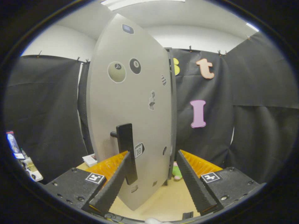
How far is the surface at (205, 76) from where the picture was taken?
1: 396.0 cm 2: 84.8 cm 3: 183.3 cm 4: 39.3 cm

2

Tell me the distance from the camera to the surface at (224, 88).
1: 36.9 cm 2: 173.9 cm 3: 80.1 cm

3

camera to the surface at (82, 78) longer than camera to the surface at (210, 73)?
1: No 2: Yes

2

